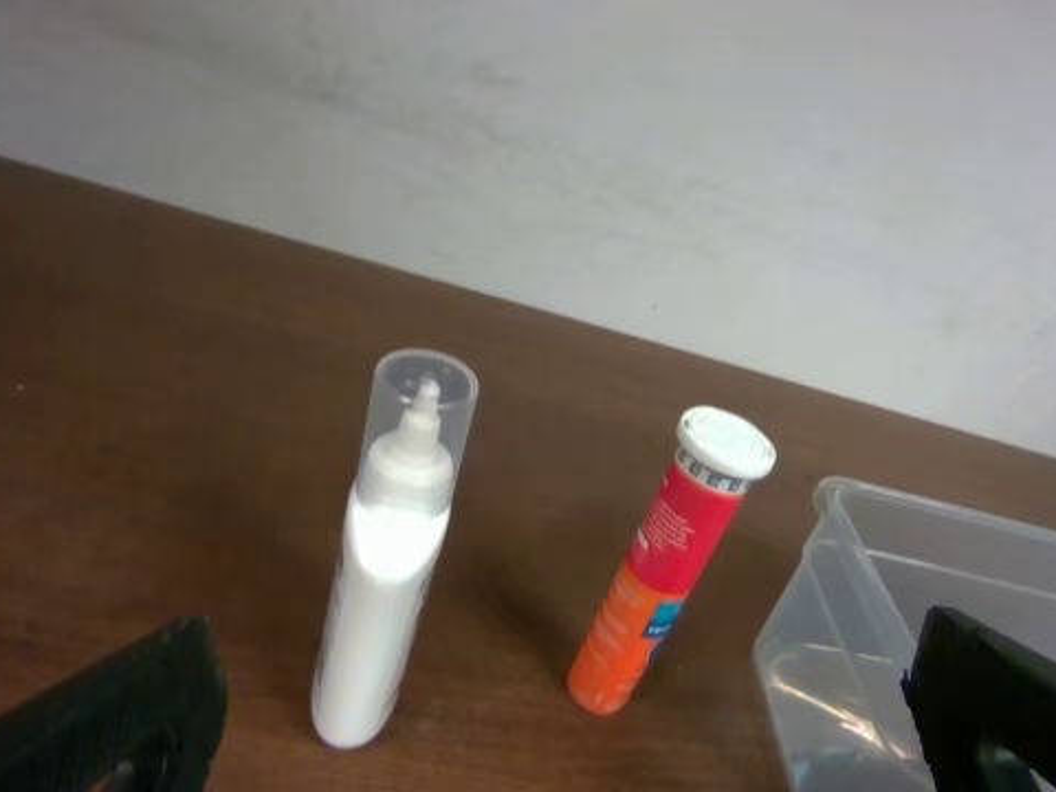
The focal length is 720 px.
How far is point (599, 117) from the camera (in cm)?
55.3
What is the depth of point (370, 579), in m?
0.202
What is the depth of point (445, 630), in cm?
30.7
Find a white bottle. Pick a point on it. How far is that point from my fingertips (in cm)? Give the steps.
Where the fingertips would meet: pixel (567, 650), depth: about 9.5 cm
White bottle: pixel (427, 386), depth: about 20.1 cm
Forward = object depth - fingertip depth = 20.1 - 9.5 = 10.6 cm
Right of the fingertips: about -4.0 cm
Down from the fingertips: about -3.7 cm
Straight-line distance = sqrt(forward^2 + right^2 + down^2) = sqrt(10.6^2 + (-4.0)^2 + (-3.7)^2) = 11.9 cm
